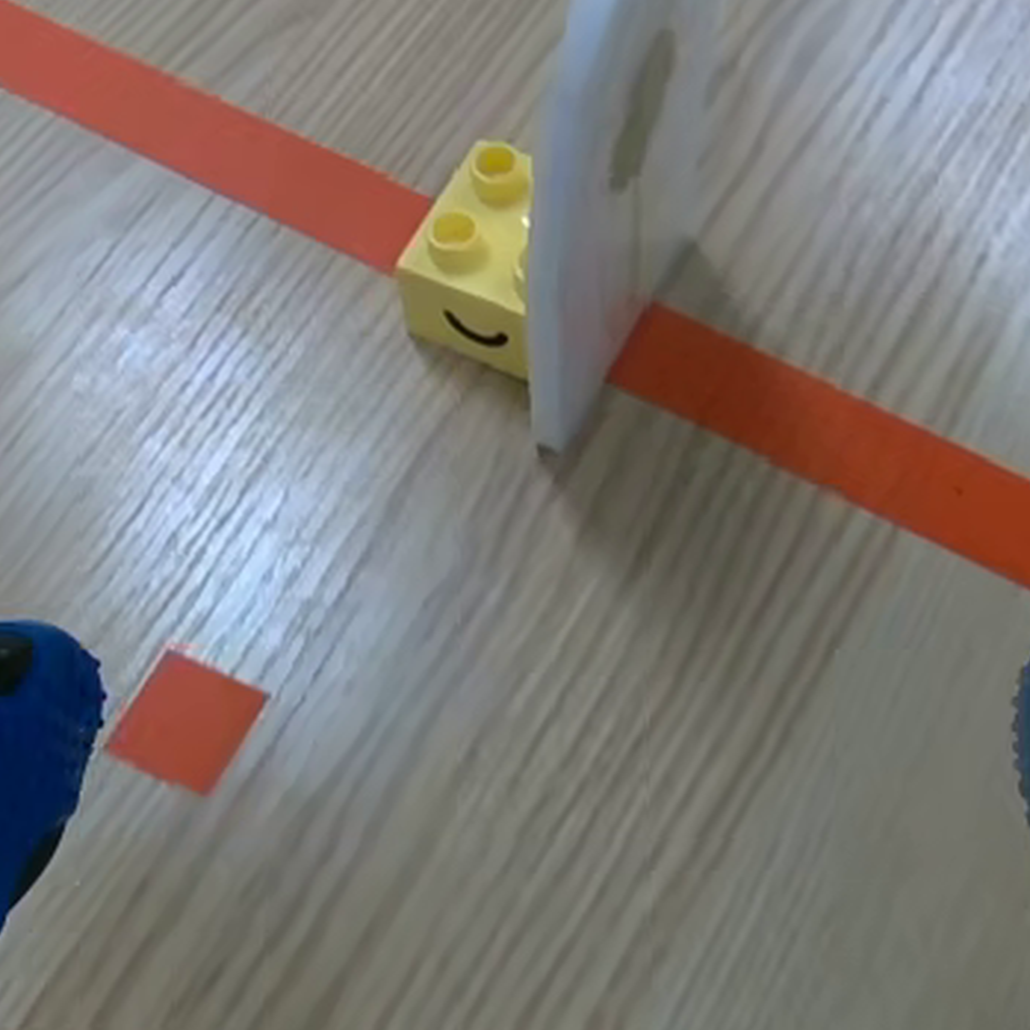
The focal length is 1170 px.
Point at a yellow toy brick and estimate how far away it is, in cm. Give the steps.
Location: (470, 293)
Endpoints: (459, 353), (465, 158)
Apparent size = sqrt((465 - 459)^2 + (353 - 158)^2) = 195 px
Physical size ≈ 3.3 cm
Distance = focal length * physical size / apparent size = 1170 * 3.3 / 195 = 19.8 cm
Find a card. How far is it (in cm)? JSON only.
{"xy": [621, 160], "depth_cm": 16.4}
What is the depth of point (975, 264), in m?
0.21
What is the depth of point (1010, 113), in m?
0.23
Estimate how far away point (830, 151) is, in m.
0.22
